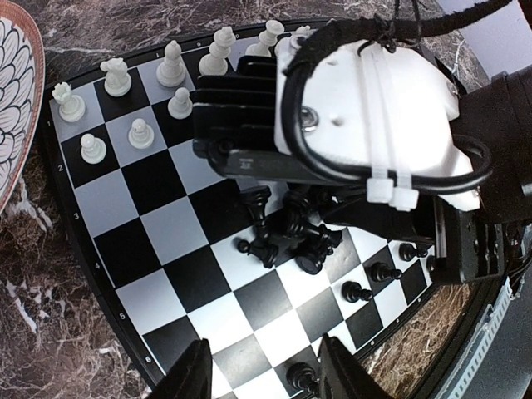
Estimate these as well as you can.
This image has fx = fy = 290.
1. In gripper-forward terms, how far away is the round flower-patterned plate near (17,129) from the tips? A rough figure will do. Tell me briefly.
About 8 cm along the axis.
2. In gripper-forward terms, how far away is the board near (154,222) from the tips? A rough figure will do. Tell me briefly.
About 8 cm along the axis.
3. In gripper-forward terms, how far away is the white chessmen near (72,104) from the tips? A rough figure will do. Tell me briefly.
About 9 cm along the axis.
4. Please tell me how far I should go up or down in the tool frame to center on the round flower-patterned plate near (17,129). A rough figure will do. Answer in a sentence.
Move the gripper 7 cm up.
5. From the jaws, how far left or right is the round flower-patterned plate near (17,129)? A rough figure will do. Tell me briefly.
16 cm left.
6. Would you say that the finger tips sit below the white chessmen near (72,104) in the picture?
Yes.
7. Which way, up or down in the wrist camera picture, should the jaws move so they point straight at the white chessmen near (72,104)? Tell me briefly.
Direction: up.
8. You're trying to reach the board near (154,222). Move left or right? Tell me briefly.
Left, that's it.
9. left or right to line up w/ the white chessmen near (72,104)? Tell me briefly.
Left for the white chessmen near (72,104).
